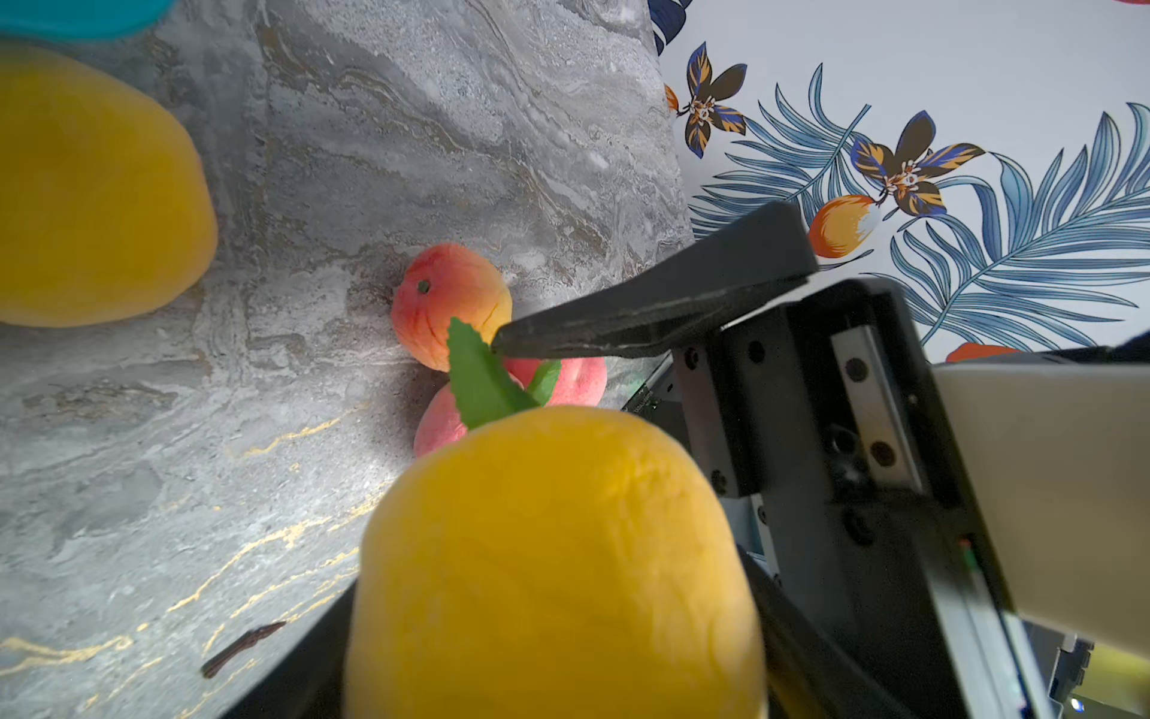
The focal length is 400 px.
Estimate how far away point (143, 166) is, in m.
0.13
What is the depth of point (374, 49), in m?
0.25
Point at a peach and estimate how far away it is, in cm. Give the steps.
Pixel: (453, 286)
Edges: (405, 347), (490, 262)
Size in the image = sqrt((490 - 405)**2 + (347 - 262)**2) = 120 px
Real size ~ 6.6 cm
Depth = focal length * real size / size in the image = 400 * 6.6 / 120 = 22.0 cm
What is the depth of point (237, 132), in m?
0.20
